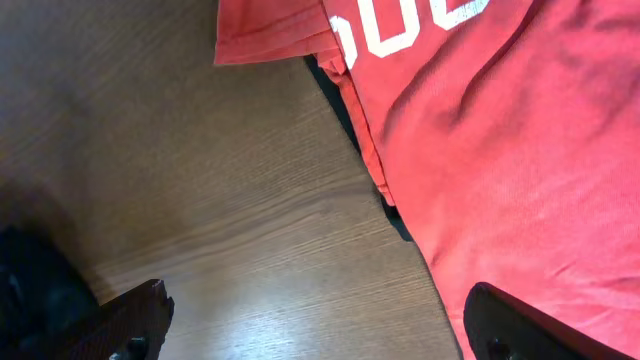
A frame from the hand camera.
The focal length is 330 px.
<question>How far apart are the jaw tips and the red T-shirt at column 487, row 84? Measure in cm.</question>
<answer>14.2 cm</answer>
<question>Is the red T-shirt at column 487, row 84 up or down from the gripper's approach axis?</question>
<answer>up</answer>
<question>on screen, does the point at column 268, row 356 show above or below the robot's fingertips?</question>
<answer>below</answer>
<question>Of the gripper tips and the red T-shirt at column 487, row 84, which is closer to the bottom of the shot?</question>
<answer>the gripper tips</answer>
